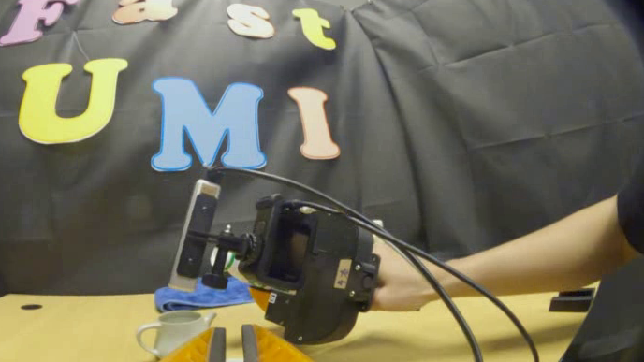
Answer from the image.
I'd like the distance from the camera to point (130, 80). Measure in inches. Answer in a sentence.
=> Seen from the camera, point (130, 80) lies at a depth of 30.0 inches.
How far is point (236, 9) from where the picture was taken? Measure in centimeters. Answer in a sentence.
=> Along the camera's viewing axis, point (236, 9) is 103.2 centimeters out.
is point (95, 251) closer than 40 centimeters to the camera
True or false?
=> False
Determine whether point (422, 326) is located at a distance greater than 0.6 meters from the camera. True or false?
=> False
